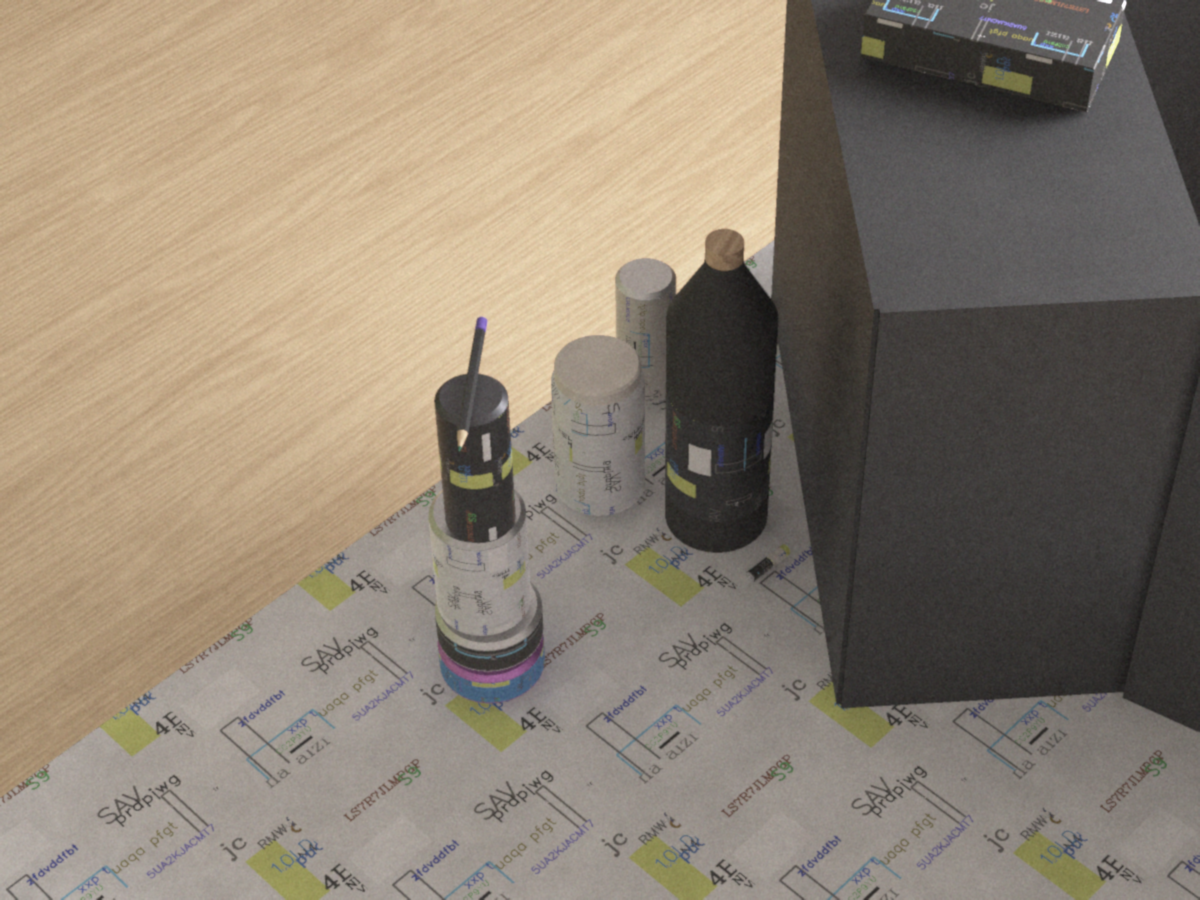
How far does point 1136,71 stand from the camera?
1.735m

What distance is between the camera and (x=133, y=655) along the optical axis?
3004 millimetres

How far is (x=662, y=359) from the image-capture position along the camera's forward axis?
2074mm

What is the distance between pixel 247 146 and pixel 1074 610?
7.141ft

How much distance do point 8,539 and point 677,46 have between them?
138.9 centimetres

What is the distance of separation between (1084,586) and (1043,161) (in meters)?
0.333

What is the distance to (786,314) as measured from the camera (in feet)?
6.837

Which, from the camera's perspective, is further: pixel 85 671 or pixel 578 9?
pixel 578 9

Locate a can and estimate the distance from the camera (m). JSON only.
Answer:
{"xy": [645, 317], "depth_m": 2.032}

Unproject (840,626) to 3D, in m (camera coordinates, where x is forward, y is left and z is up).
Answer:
(1.829, -0.186, -0.136)

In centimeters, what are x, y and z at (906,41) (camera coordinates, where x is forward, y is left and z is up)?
(172.4, -22.3, 29.7)

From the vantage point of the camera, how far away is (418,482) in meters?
3.200

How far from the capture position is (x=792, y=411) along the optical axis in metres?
2.078

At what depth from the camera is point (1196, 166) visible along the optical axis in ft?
7.148

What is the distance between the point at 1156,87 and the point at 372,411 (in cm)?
147.5

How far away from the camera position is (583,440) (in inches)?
76.78

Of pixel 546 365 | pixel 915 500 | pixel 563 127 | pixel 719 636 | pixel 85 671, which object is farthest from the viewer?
pixel 563 127

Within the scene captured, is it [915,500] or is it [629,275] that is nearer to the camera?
[915,500]
